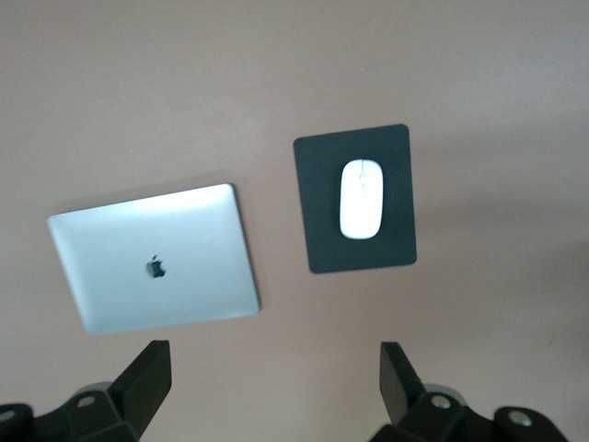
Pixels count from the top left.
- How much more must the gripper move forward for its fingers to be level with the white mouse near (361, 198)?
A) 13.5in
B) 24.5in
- A
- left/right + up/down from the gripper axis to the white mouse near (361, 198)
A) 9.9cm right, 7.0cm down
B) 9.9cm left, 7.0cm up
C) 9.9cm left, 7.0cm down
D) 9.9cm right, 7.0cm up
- D
